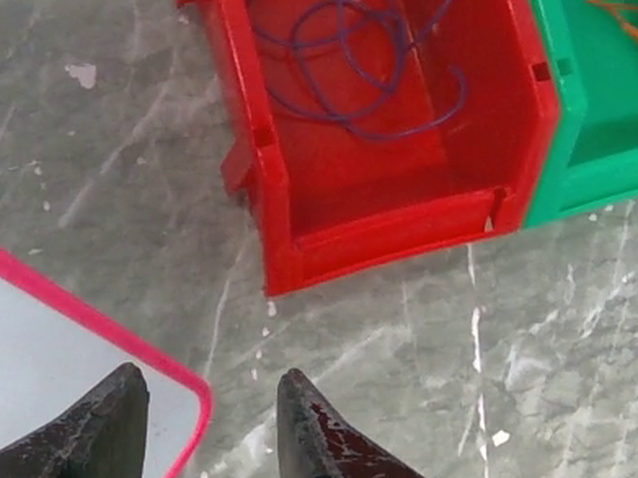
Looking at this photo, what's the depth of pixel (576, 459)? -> 35.6 cm
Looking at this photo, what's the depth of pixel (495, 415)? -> 34.7 cm
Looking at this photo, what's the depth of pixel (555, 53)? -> 28.6 cm
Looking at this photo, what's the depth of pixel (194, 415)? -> 26.3 cm
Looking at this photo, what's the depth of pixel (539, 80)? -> 28.4 cm
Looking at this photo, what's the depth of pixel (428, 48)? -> 34.6 cm
